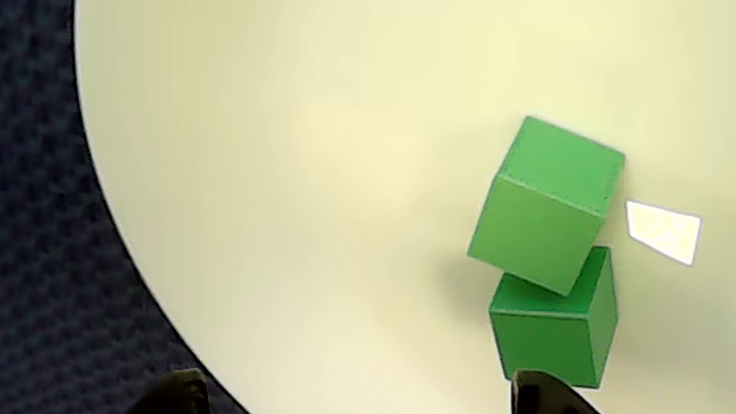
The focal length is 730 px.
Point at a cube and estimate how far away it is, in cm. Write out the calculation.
Pixel: (551, 191)
Endpoints: (517, 276), (575, 134)
Apparent size = √((575 - 517)² + (276 - 134)²) = 153 px
Physical size ≈ 3.1 cm
Distance from the camera = focal length · physical size / apparent size = 730 · 3.1 / 153 = 14.8 cm
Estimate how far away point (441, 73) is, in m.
0.150
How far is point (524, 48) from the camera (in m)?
0.140
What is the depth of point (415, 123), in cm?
15.9
